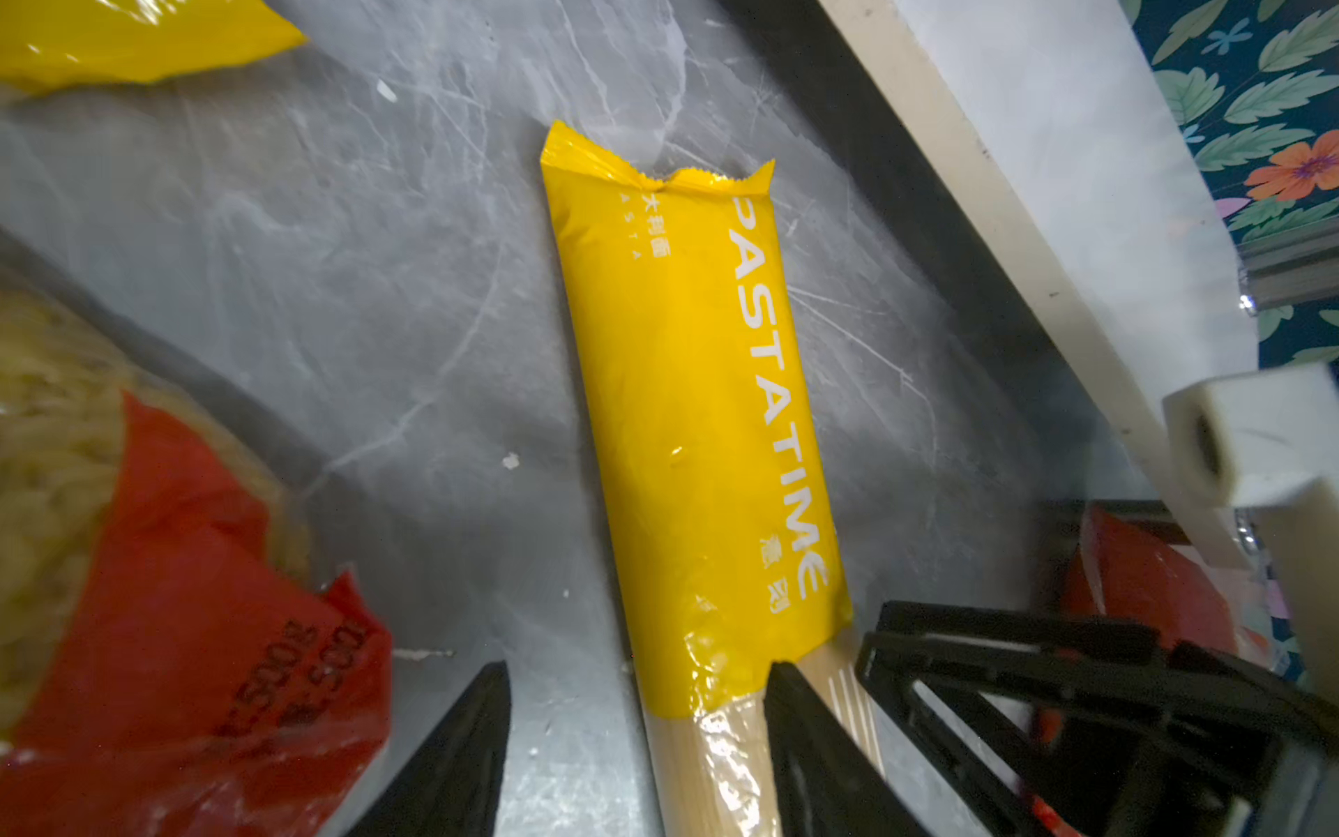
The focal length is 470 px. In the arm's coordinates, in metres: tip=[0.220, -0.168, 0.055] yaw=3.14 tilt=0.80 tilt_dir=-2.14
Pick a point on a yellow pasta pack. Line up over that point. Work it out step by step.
Yellow pasta pack: at (732, 582)
Spot straight below the gripper: (557, 640)
Error right in the image ≈ 0.043 m
Error up in the image ≈ 0.015 m
Image right, in the arm's axes = (cos(yaw), sin(yaw)) = (cos(3.14), sin(3.14)) = (-1.000, 0.002)
Image up, in the arm's axes = (-sin(yaw), cos(yaw)) = (-0.002, -1.000)
Move = error right · image right + error up · image up = 0.043 · (-1.000, 0.002) + 0.015 · (-0.002, -1.000) = (-0.043, -0.015) m
Target = tip + move = (0.220, -0.168) + (-0.043, -0.015) = (0.177, -0.183) m
Distance to move = √((-0.043)² + (-0.015)²) = 0.046 m
Lined up to begin with (within 0.02 m)? 0.046 ≥ 0.02, so no
